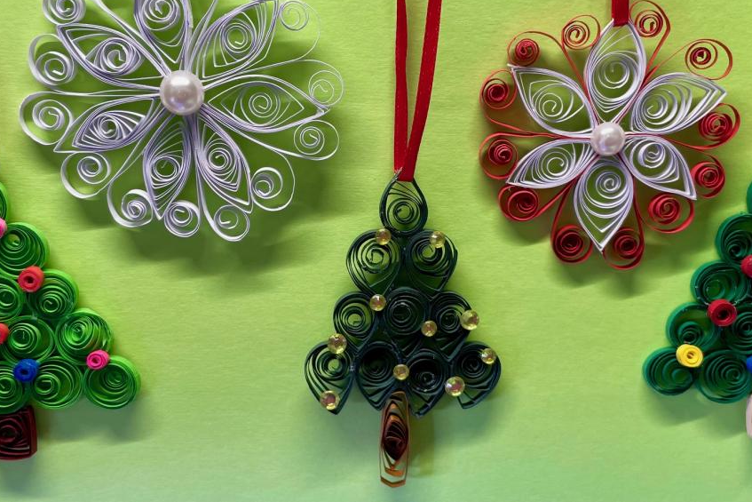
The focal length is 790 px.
Does the teal quilled tree at 400,329 surpass 3cm in width? Reply YES or NO.
YES
What's the distance between the white quilled snowflake at 181,90 and the red and white quilled snowflake at 608,132 in centimetres? Answer in a sentence.
As the crow flies, the white quilled snowflake at 181,90 to the red and white quilled snowflake at 608,132 is 9.8cm.
How long would the teal quilled tree at 400,329 be if I held it up to a ruler in centimetres? Answer in a sentence.
The actual length of the teal quilled tree at 400,329 is close to 7.2cm.
How wide is the red and white quilled snowflake at 608,132 from the gripper's point of view in centimetres? Answer in a sentence.
From the image, the width of the red and white quilled snowflake at 608,132 is estimated at 6.4cm.
